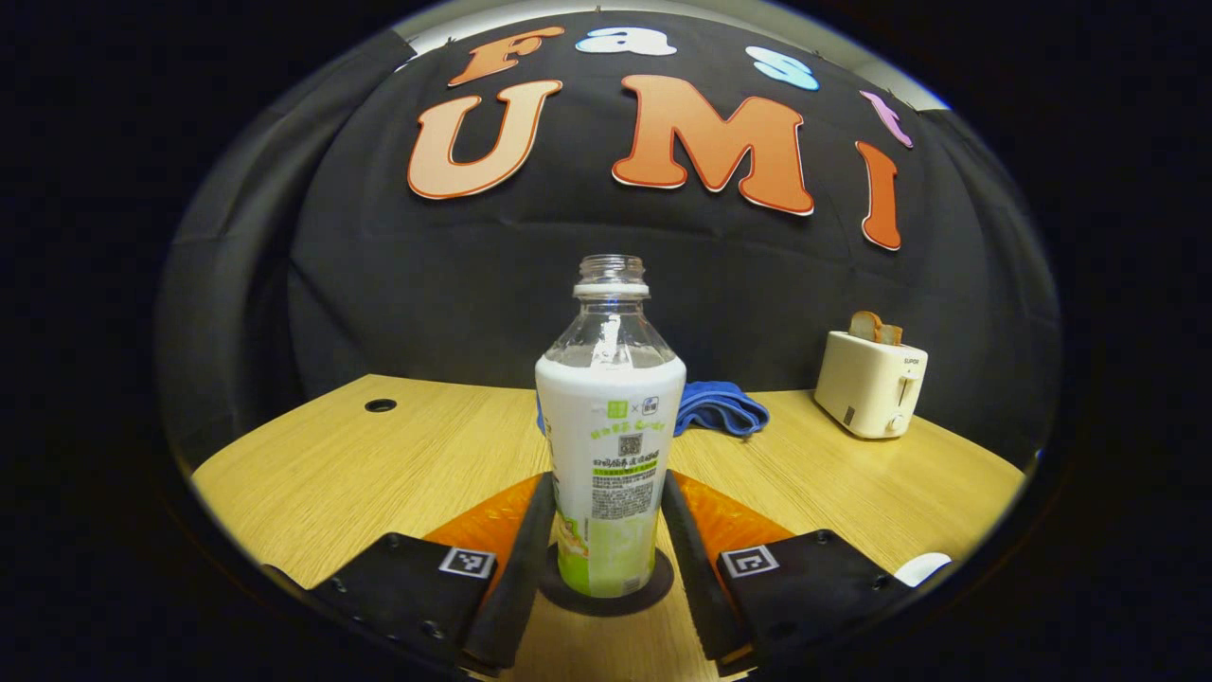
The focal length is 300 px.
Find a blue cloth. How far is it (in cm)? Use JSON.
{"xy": [717, 405], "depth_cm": 37.7}
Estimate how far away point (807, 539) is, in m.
0.061
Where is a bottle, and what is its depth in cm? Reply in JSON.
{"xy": [608, 370], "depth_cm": 9.1}
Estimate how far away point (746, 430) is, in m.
0.358
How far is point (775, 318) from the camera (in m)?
0.474
